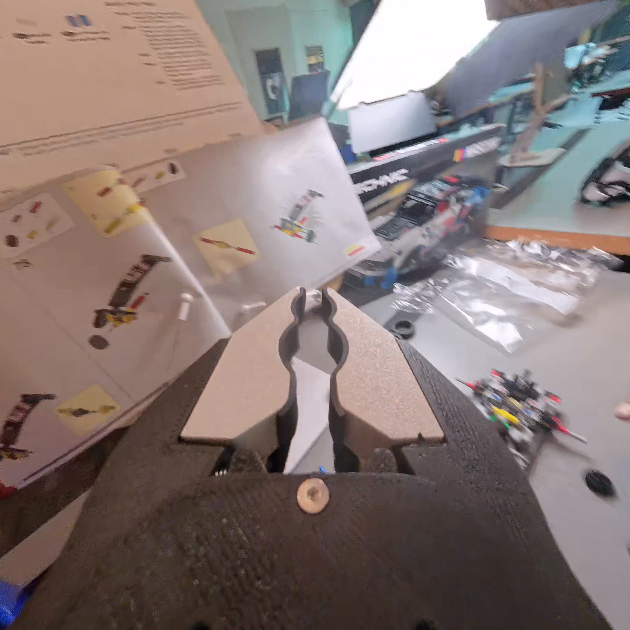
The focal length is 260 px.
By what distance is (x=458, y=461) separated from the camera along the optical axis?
2.35 inches

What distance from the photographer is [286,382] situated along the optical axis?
7.9 cm

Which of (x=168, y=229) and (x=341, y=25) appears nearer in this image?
(x=168, y=229)

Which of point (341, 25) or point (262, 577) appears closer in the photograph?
point (262, 577)

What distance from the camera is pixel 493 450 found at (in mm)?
62

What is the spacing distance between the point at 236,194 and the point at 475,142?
0.444m

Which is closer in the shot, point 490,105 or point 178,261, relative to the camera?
point 178,261

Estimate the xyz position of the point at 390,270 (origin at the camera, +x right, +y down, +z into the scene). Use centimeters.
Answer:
(15.5, -9.2, 54.3)

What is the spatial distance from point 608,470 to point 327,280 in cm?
35.7

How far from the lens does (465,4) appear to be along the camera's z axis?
1.080 ft

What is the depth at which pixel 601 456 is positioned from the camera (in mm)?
278

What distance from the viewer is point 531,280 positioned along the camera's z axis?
0.478m

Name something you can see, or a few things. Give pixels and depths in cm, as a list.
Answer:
- open instruction booklet (136, 272): 23.8 cm

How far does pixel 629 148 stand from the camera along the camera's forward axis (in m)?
0.514

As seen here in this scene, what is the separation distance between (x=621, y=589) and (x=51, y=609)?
37.1 centimetres

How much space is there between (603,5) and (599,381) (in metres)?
0.433

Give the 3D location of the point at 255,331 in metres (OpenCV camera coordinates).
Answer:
(-0.022, 0.006, 0.100)

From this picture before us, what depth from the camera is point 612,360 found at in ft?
1.174
